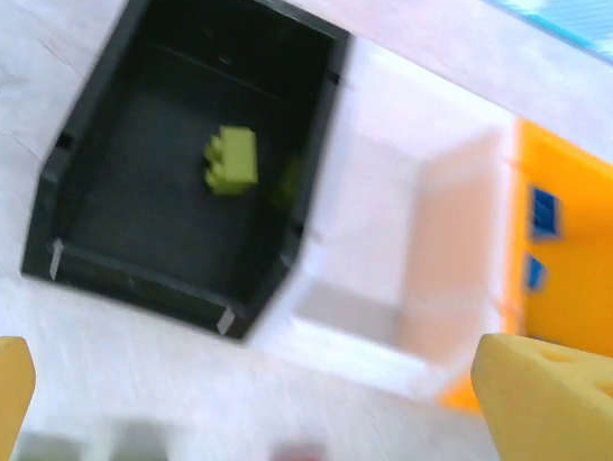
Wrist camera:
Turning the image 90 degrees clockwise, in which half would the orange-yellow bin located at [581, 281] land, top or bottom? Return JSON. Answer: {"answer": "bottom"}
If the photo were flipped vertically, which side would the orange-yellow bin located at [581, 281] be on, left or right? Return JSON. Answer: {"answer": "right"}
